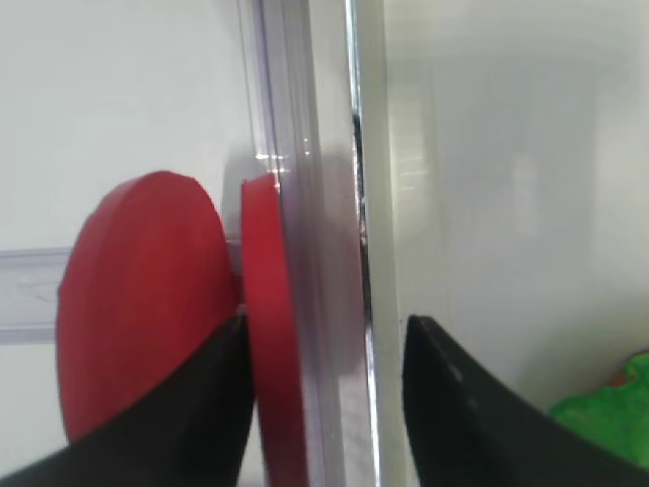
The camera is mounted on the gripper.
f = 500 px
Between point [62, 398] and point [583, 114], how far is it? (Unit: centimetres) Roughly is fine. 15 cm
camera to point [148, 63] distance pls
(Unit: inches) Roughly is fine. 7 in
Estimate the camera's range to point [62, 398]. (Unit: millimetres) 94 mm
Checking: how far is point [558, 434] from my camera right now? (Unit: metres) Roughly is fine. 0.07 m
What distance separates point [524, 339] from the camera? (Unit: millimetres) 164 mm
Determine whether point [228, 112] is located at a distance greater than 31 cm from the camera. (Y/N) N
